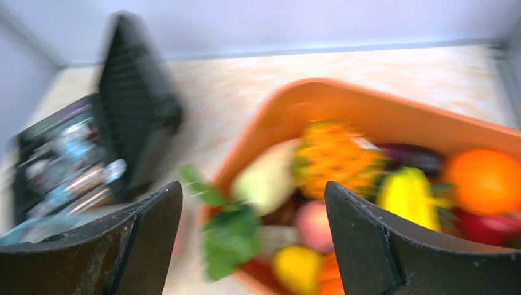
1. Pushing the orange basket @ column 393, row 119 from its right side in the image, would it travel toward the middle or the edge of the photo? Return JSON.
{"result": "the middle"}
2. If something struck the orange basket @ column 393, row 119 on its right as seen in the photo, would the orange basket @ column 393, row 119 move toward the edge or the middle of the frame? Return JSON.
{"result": "the middle"}
